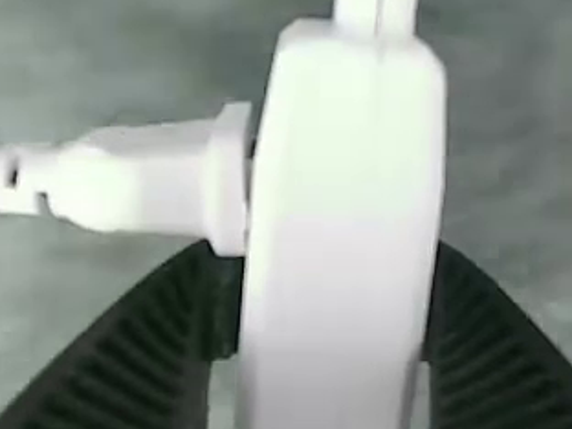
Question: Let me know the depth of the surface at (378,332). I need it in centimetres. Digits only.
Answer: 10.1

Question: Depth ordering question: the surface at (0,72) in front of the surface at (114,204) relative to the camera?
Answer: No.

Question: Looking at this photo, what's the depth of the surface at (180,338) (centimetres)? Digits only.
Answer: 10.4

Question: Say the depth of the surface at (76,66). I need it in centimetres. Digits only.
Answer: 12.6

